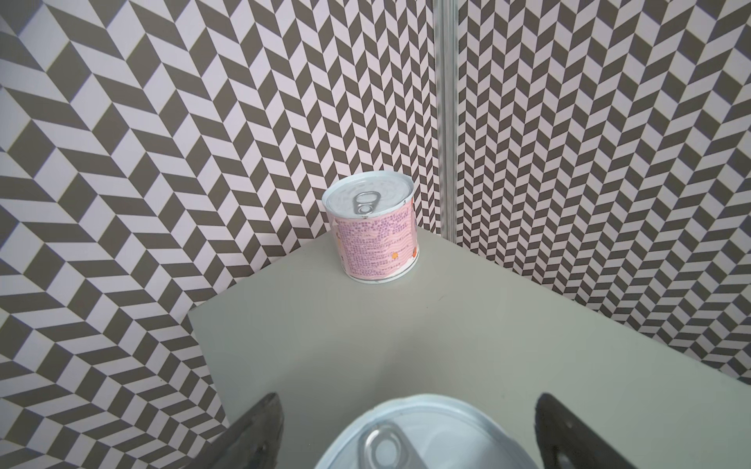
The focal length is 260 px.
finger-to-pink-labelled can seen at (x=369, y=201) gap: 14.4 centimetres
